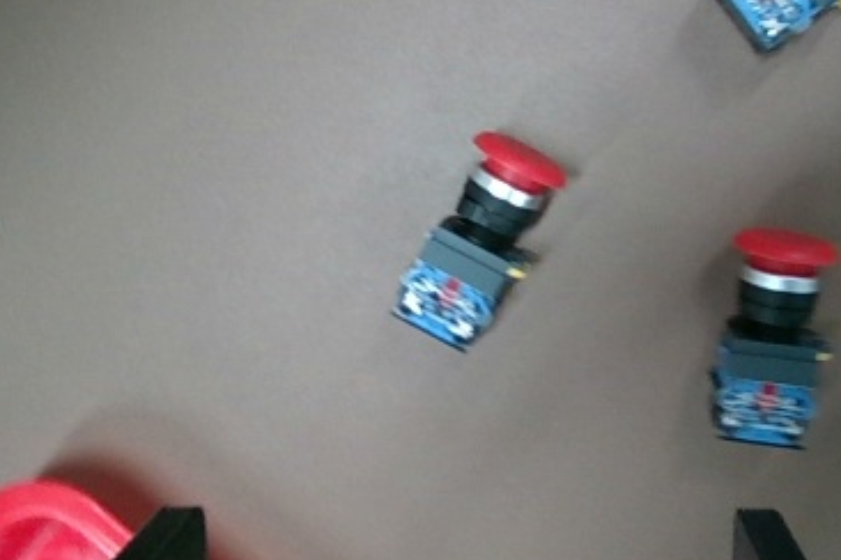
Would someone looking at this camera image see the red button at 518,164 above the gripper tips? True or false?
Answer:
True.
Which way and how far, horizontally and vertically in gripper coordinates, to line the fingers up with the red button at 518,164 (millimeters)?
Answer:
You'd move 6 millimeters right and 58 millimeters up.
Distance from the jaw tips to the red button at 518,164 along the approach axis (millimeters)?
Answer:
Around 163 millimeters forward.
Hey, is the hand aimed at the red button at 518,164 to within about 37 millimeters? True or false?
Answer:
False
